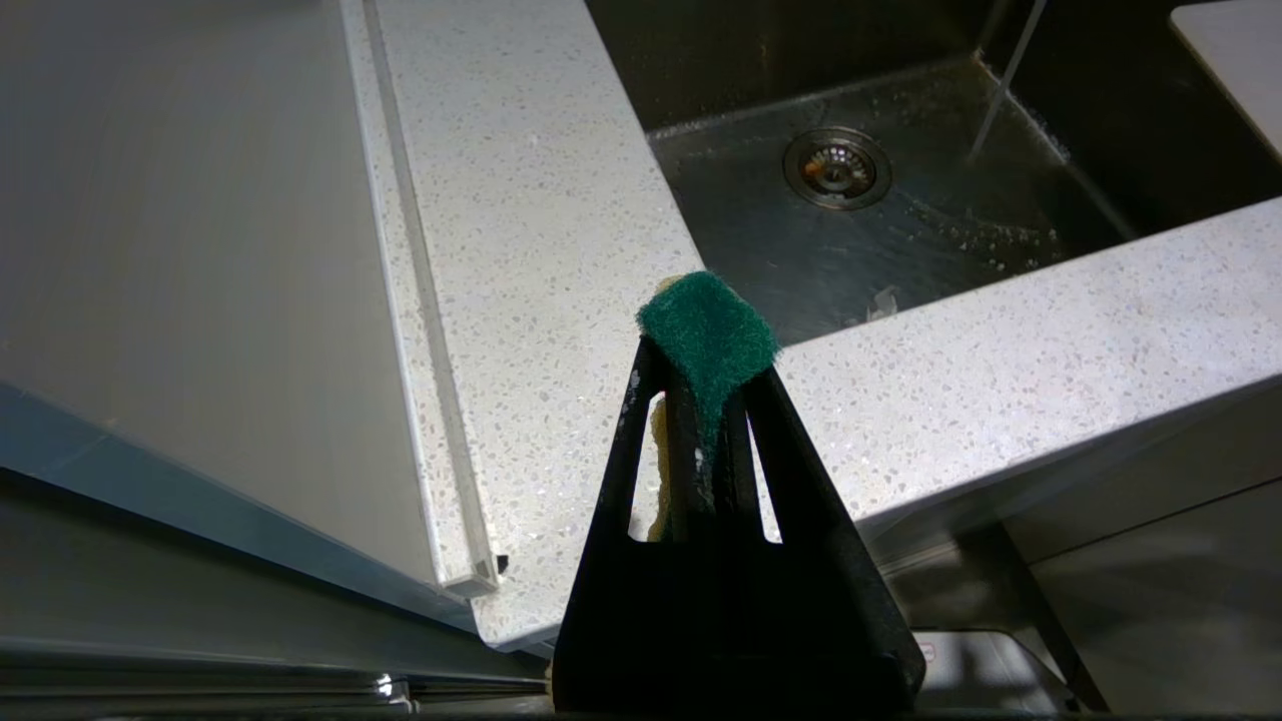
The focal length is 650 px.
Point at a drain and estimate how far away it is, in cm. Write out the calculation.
Location: (834, 158)
Edges: (784, 169), (889, 169)
Span in pixels = 889 - 784 = 105 px
Physical span ≈ 11.6 cm
Distance from the camera = focal length · physical span / span in pixels = 650 · 11.6 / 105 = 71.8 cm
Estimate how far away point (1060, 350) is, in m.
0.345
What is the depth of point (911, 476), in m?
0.314
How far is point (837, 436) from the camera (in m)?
0.325
